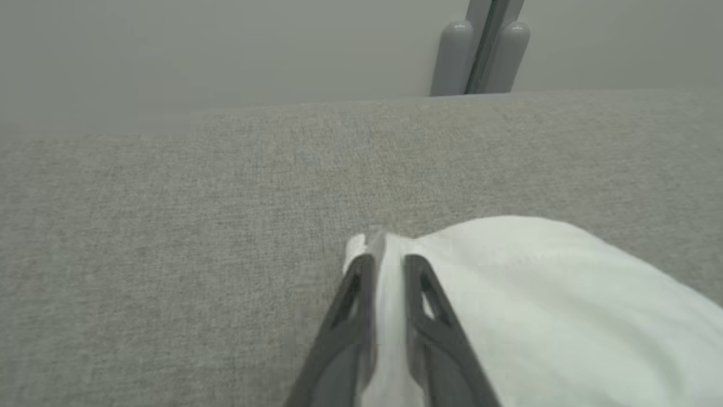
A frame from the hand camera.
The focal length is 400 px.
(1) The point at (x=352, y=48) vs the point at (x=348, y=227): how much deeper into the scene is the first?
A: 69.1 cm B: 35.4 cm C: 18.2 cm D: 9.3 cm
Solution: B: 35.4 cm
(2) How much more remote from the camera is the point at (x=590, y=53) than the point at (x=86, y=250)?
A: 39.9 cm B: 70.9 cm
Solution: A: 39.9 cm
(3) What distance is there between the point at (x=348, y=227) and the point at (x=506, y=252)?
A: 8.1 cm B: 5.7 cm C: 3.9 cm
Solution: B: 5.7 cm
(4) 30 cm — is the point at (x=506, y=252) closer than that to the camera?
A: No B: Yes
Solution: B: Yes
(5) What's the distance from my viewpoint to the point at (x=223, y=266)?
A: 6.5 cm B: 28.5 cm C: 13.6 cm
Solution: C: 13.6 cm
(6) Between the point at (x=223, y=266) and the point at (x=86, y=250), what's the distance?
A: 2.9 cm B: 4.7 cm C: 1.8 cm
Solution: B: 4.7 cm
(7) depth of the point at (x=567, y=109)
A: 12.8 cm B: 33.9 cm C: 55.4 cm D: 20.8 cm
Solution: D: 20.8 cm
